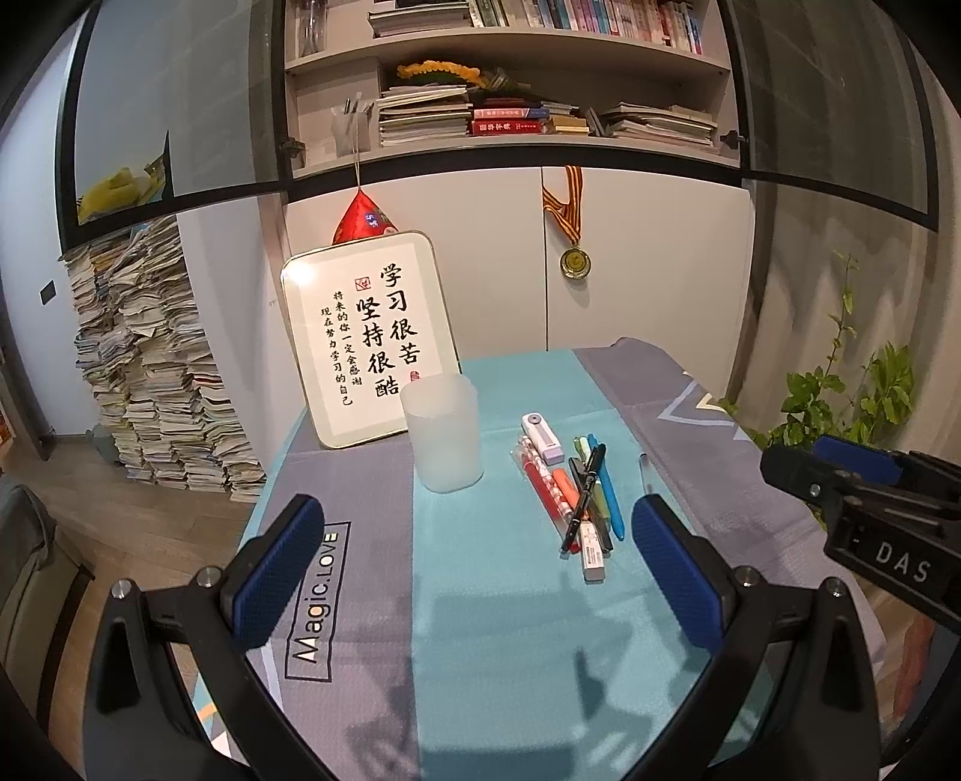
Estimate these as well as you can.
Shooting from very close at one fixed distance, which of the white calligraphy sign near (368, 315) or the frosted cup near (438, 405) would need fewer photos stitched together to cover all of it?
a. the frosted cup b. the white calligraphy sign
a
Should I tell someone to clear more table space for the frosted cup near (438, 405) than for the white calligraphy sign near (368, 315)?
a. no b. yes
a
